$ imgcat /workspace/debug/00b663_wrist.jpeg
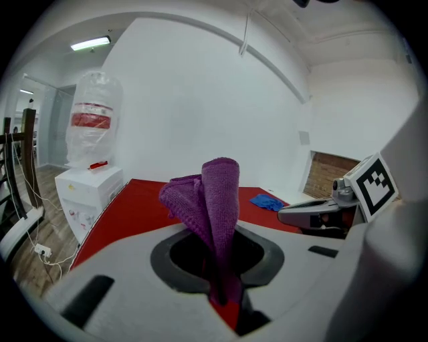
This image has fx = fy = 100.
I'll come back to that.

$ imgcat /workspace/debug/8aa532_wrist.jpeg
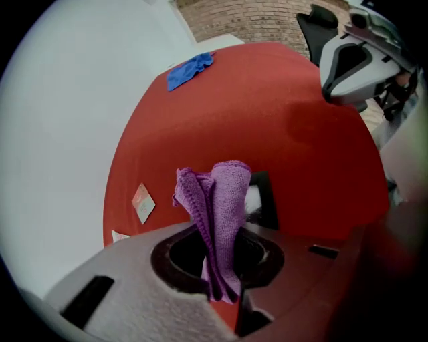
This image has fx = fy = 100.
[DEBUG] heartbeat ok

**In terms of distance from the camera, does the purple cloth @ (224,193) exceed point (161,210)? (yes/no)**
No

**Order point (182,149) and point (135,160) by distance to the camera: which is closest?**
Point (182,149)

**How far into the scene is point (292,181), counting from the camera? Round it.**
Roughly 12 centimetres

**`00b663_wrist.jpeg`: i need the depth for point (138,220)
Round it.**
Roughly 30 centimetres

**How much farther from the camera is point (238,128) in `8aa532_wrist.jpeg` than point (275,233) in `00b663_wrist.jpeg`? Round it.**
11 centimetres

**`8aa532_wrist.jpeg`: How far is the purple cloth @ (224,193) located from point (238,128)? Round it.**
Roughly 13 centimetres

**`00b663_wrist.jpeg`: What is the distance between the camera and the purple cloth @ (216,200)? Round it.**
Roughly 8 centimetres

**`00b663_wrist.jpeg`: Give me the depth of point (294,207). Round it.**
Roughly 15 centimetres

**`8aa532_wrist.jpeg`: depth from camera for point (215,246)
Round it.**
Roughly 7 centimetres

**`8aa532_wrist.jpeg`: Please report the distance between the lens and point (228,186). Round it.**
Roughly 9 centimetres

